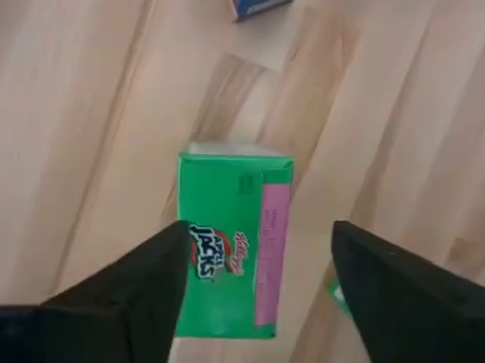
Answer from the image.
Could you tell me how far to the left or right the green cereal box seen at 233,176 is from the fingers in metres? Round it.
left 0.01
How far does the TCP still need to travel forward to reach the level of the blue cereal box seen at 250,1 in metres? Round it. Just the number.
0.12
